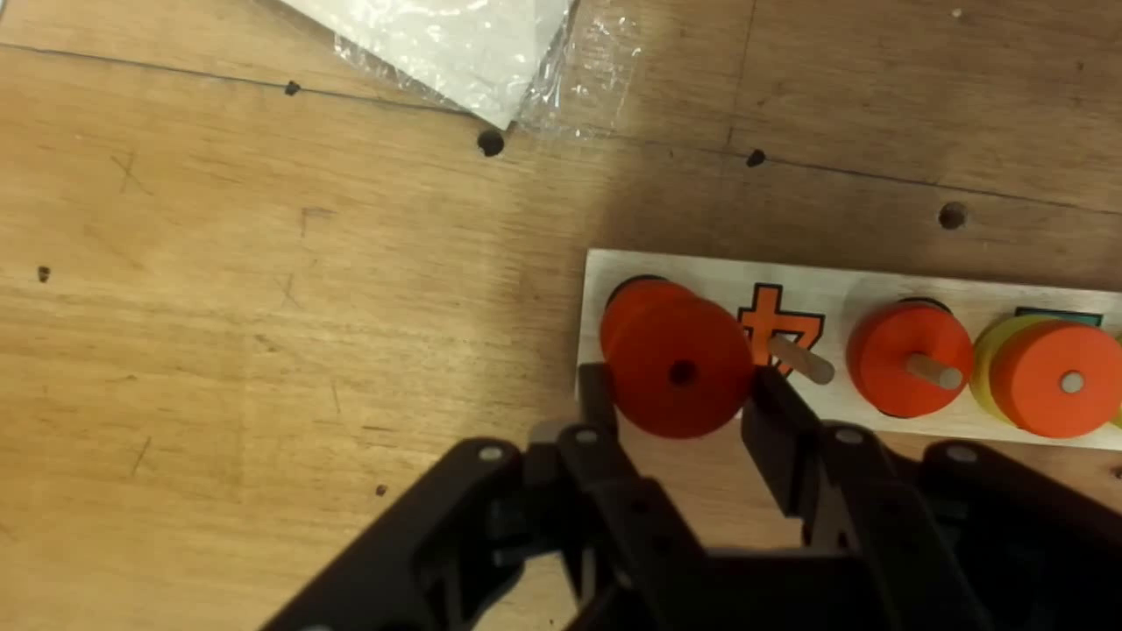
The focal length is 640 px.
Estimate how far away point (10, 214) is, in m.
0.23
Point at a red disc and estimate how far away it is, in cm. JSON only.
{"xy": [653, 369], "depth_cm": 16.6}
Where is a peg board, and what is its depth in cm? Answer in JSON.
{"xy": [825, 285], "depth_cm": 22.3}
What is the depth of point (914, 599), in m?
0.08
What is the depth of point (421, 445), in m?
0.24
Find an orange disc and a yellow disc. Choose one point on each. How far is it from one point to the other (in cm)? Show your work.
Orange disc: at (1043, 369), depth ≈ 19.6 cm
Yellow disc: at (985, 357), depth ≈ 21.4 cm
Gap in the image plane ≈ 0.7 cm
Depth gap = 21.4 - 19.6 = 1.8 cm
Straight-line distance = √(gap in the image plane² + depth gap²) = √(0.7² + 1.8²) = 1.9 cm
